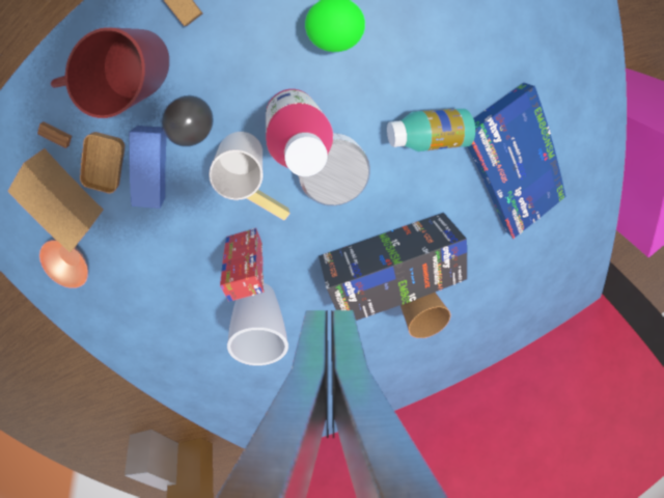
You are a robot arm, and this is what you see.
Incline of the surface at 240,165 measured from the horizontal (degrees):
0°
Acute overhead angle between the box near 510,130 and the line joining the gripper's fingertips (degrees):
53°
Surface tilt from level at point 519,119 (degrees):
0°
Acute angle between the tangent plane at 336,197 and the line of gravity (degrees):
90°
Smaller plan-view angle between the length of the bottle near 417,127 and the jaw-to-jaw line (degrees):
6°
